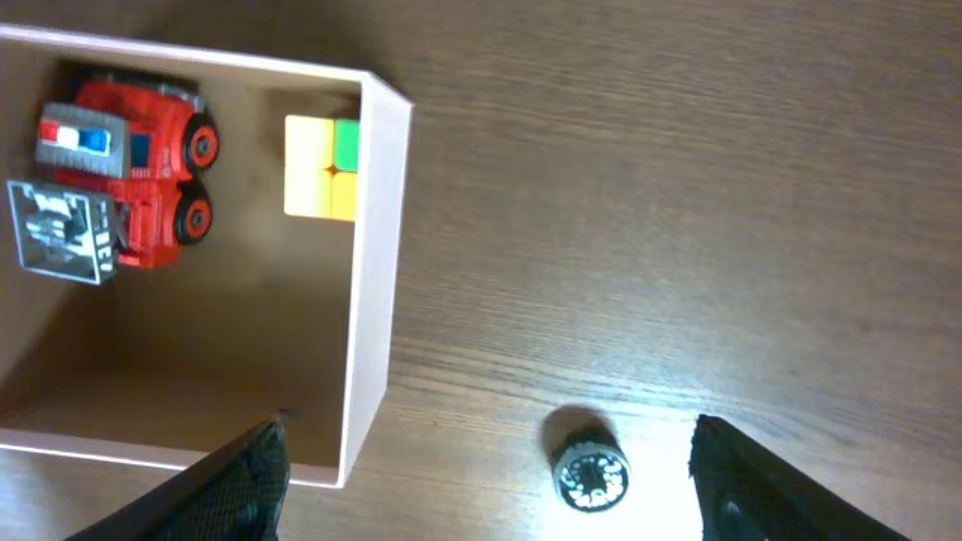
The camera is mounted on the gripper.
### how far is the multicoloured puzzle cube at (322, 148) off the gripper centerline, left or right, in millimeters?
Left 79 mm

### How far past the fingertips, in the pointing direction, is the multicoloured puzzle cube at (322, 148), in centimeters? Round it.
18 cm

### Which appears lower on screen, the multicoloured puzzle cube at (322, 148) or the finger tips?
The finger tips

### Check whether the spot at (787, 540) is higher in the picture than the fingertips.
No

